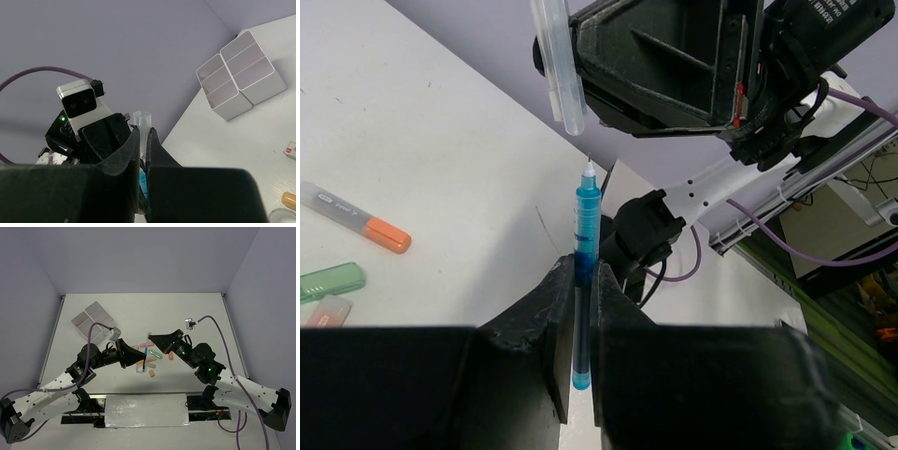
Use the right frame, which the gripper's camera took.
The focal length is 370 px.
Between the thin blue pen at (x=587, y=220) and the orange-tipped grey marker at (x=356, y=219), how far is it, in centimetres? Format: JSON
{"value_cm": 35.4}
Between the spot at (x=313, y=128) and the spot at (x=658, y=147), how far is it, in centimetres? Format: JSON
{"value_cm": 56.2}
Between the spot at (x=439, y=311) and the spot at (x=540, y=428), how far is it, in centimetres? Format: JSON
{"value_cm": 36.8}
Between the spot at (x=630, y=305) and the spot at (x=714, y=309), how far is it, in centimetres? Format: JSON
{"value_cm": 65.7}
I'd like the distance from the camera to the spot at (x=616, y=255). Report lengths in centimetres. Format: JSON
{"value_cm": 51.9}
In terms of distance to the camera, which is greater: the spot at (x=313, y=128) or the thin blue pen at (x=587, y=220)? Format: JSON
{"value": "spot at (x=313, y=128)"}
